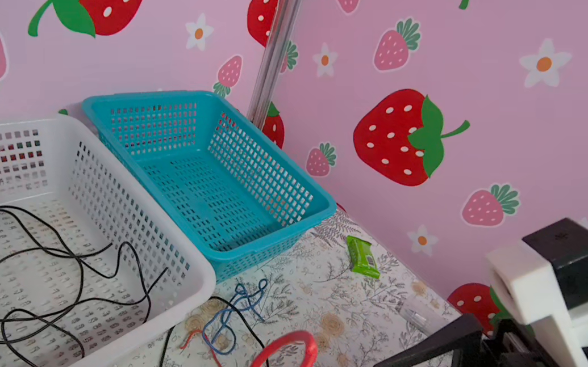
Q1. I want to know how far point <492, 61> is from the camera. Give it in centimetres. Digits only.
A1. 61.7

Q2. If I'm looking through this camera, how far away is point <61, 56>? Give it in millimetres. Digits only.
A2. 547

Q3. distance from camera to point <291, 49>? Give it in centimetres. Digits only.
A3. 85.0

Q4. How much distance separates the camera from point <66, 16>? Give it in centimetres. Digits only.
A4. 52.9

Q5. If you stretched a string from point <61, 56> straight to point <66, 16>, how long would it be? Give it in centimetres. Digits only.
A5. 5.1

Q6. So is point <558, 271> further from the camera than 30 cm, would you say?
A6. no

